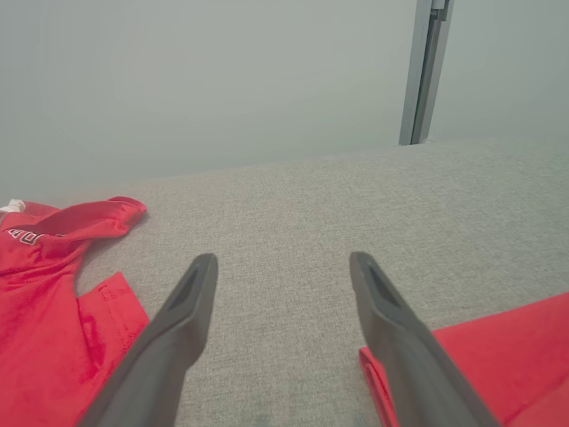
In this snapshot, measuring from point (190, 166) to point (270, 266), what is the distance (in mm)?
492

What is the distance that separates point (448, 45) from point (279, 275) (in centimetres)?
62.5

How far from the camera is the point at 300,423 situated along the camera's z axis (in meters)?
0.158

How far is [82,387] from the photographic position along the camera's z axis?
0.553 feet

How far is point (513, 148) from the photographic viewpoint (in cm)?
38.3

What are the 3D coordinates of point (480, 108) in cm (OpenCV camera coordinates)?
(41.8, -22.5, 71.3)

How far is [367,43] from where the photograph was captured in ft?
1.993

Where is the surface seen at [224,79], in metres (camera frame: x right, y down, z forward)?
(-0.108, -0.238, 0.605)

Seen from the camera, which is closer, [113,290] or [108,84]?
[113,290]

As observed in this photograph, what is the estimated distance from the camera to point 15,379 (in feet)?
0.571

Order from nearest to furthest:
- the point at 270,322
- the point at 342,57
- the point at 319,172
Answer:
the point at 270,322
the point at 319,172
the point at 342,57

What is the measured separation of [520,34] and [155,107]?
705 mm

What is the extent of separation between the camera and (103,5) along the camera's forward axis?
0.516m

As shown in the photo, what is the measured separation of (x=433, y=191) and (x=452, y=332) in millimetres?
166

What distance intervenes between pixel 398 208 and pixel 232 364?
185 mm

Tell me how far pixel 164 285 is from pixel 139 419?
194 mm

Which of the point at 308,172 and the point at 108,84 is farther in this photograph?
the point at 108,84

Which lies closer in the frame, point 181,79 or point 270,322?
point 270,322

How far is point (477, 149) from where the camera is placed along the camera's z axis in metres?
0.389

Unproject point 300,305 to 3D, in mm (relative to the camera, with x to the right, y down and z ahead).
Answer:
(10, 58, 213)

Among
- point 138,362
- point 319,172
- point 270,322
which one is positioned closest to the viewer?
point 138,362

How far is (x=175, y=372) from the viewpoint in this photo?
0.070 meters

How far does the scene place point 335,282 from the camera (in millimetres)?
226
